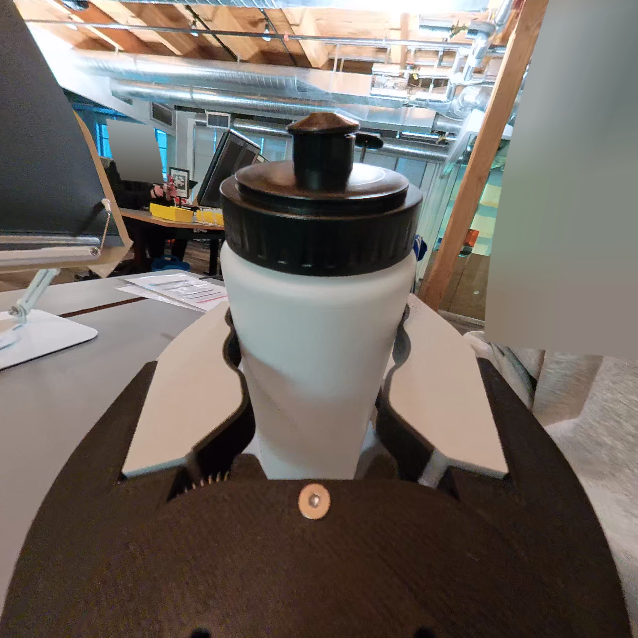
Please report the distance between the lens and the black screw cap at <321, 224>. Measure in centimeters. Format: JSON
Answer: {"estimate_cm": 7.0}
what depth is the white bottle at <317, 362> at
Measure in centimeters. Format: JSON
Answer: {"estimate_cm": 9.4}
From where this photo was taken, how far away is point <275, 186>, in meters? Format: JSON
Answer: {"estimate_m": 0.074}
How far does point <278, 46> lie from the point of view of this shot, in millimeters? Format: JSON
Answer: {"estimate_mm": 4332}
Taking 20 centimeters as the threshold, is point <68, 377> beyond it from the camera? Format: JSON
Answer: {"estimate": true}
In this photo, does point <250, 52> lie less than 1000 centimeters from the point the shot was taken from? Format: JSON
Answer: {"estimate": true}
